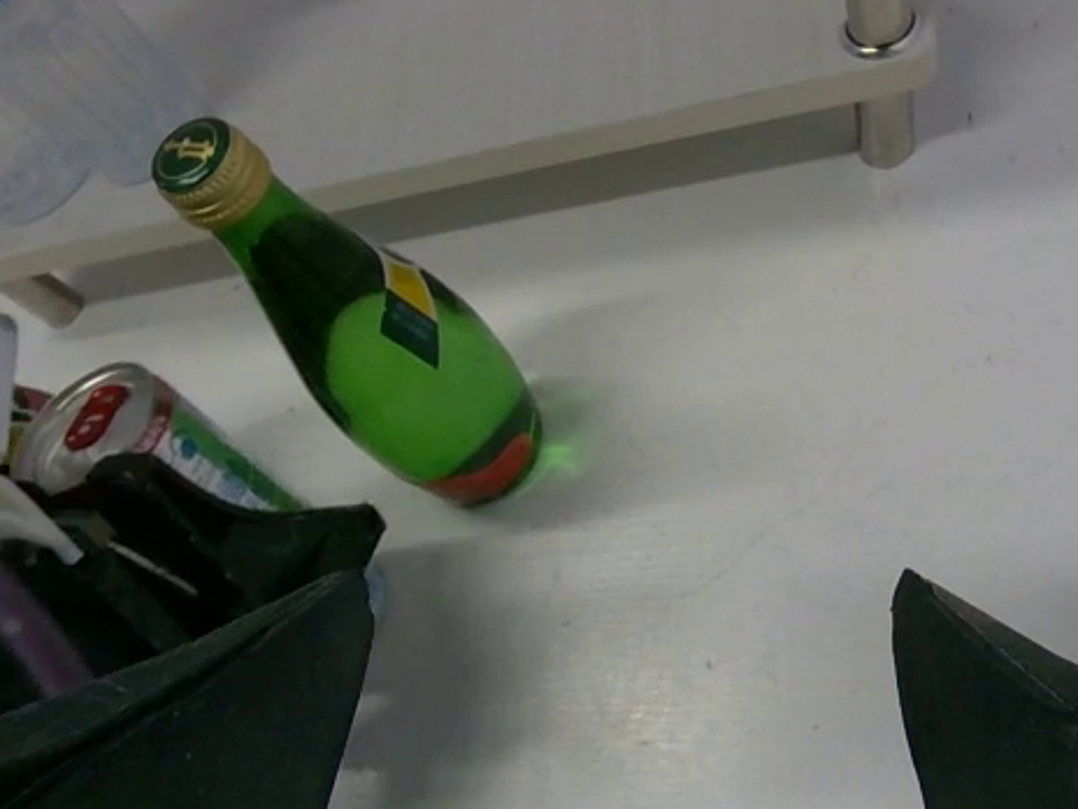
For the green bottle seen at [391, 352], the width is 5 cm.
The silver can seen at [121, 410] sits 28 cm from the camera.
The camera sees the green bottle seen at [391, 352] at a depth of 30 cm.
